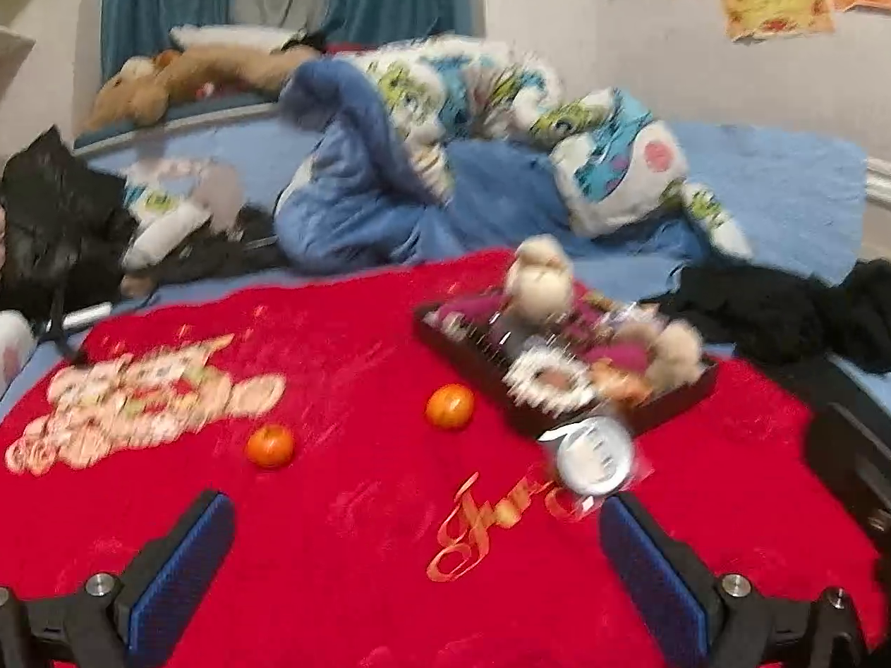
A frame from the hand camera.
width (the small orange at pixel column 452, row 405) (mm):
39
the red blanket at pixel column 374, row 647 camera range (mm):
190
